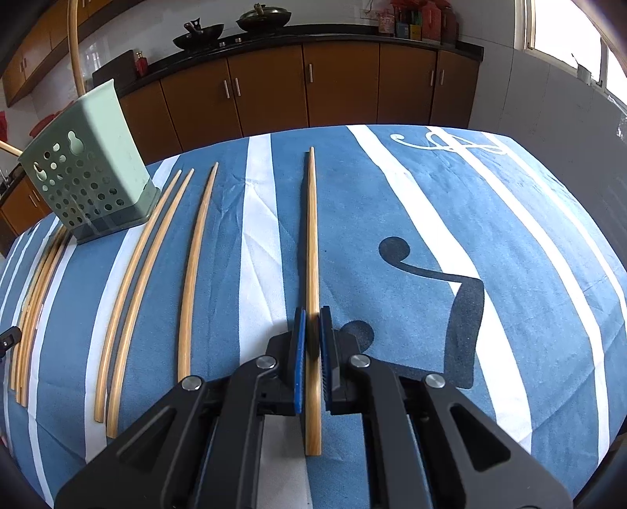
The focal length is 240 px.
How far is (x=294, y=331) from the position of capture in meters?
0.101

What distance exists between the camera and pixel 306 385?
0.107 m

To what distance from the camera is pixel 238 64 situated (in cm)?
89.0

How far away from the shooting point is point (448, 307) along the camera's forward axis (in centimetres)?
12.9

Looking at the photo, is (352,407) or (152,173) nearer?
(352,407)

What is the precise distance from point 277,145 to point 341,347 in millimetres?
249

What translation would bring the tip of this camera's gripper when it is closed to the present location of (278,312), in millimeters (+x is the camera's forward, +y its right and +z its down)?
(7, -21, -3)

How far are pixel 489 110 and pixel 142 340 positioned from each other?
1.853m

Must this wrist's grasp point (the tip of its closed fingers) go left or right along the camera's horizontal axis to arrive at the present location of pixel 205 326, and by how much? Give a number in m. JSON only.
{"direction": "left", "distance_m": 0.066}

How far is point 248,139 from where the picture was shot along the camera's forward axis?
0.932 feet

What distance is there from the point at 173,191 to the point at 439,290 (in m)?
0.263

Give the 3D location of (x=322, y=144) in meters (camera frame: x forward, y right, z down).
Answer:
(0.263, 0.011, -0.128)

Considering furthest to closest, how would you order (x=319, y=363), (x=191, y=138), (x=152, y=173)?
1. (x=191, y=138)
2. (x=152, y=173)
3. (x=319, y=363)

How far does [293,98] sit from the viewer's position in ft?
3.634

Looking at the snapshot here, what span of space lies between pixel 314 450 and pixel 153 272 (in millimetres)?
164

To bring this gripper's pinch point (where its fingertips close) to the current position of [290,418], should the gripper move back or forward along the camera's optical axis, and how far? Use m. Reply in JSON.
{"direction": "back", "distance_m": 0.031}

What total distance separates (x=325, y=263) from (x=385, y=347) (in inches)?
2.56

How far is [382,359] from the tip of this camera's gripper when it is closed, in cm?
4.2

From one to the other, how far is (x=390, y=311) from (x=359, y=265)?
1.46 inches

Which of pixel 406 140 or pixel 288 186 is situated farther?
pixel 406 140

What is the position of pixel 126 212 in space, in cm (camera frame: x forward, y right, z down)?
(18.4, -18.4, -4.2)

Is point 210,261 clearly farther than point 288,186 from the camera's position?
No

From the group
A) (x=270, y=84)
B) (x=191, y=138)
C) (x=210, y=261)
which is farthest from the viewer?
(x=191, y=138)

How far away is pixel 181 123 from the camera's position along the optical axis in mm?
1057

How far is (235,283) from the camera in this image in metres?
0.149

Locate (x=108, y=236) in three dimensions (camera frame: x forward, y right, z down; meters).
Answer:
(0.192, -0.221, -0.019)

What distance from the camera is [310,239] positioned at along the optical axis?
0.165 m
